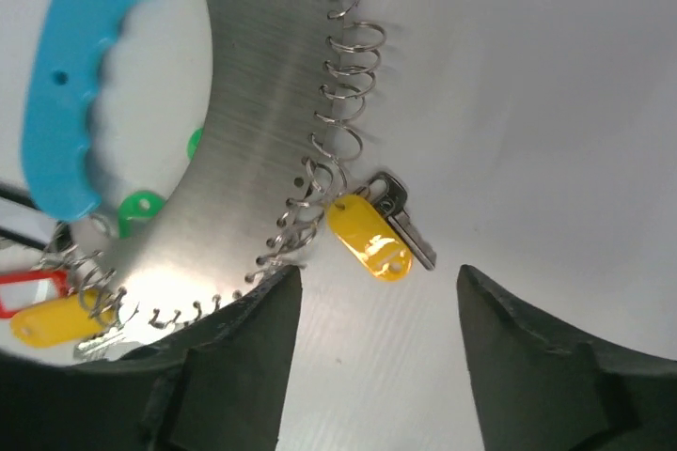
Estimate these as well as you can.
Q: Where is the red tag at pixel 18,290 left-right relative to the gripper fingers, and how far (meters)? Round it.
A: 0.17 meters left.
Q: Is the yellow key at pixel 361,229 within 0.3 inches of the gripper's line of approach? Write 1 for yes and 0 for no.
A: 0
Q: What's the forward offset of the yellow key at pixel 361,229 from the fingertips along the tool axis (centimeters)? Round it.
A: 3 centimeters more.
